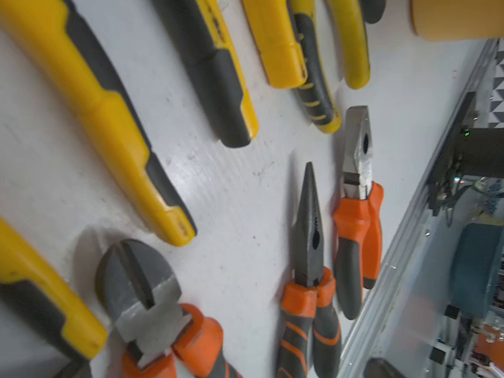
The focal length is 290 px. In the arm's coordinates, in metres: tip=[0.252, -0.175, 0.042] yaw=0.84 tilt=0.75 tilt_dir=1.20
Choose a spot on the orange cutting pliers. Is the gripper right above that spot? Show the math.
Orange cutting pliers: pixel (152, 328)
Where the gripper would land: (181, 339)
Gap right in the picture: about -0.011 m
Gap up in the picture: about 0.008 m
Picture right, in the arm's axes = (cos(yaw), sin(yaw)) = (cos(0.84), sin(0.84)) = (0.667, 0.745)
Picture up, in the arm's axes = (-sin(yaw), cos(yaw)) = (-0.745, 0.667)
Move = gap right * picture right + gap up * picture up = -0.011 * (0.667, 0.745) + 0.008 * (-0.745, 0.667) = (-0.013, -0.003) m
Goal = tip + move = (0.252, -0.175) + (-0.013, -0.003) = (0.239, -0.178) m
Length of the move = sqrt((-0.013)^2 + (-0.003)^2) = 0.013 m
Lined up (within 0.02 m)? 0.013 < 0.02, so yes
